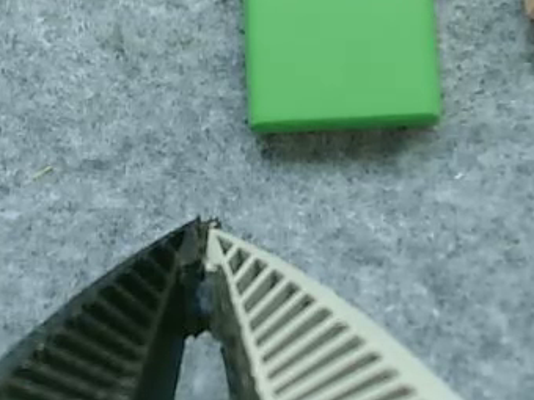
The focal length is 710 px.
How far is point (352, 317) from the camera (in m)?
0.10
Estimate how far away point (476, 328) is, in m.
0.13
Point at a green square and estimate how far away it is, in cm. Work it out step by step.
Location: (341, 32)
Edges: (247, 39), (433, 30)
Apparent size = √((433 − 247)² + (39 − 30)²) = 186 px
Actual size ≈ 3.4 cm
Depth = focal length × actual size ÷ apparent size = 710 × 3.4 ÷ 186 = 13.0 cm
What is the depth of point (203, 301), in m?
0.12
